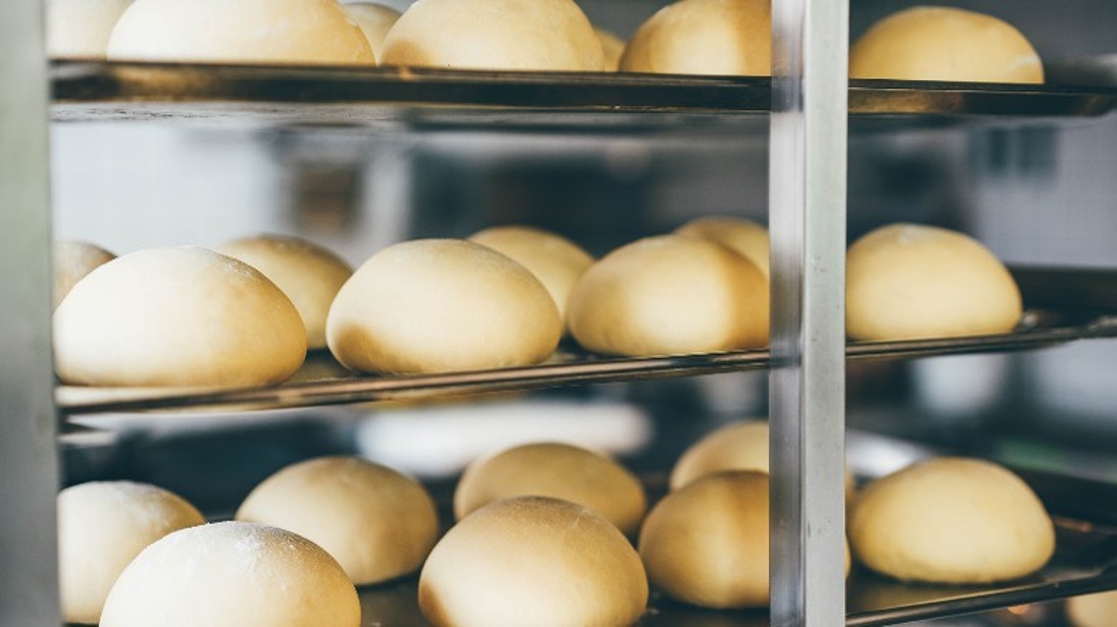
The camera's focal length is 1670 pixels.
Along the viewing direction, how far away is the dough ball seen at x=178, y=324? Maybe 31.8 in.
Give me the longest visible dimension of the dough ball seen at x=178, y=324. Somewhere around 4.7 in.
